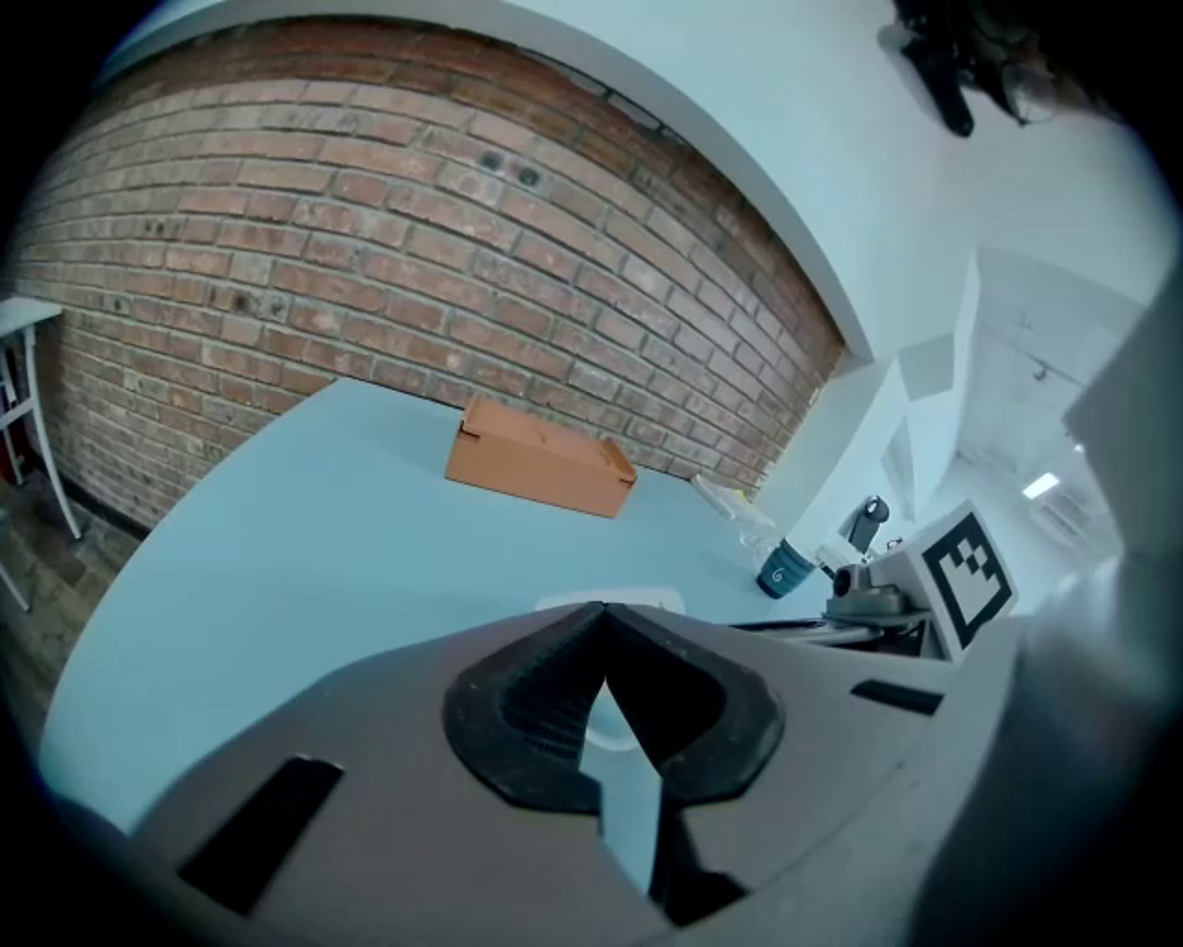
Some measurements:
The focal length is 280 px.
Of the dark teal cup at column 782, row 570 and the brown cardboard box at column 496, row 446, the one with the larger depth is the dark teal cup.
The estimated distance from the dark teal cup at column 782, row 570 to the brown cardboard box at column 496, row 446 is 461 mm.
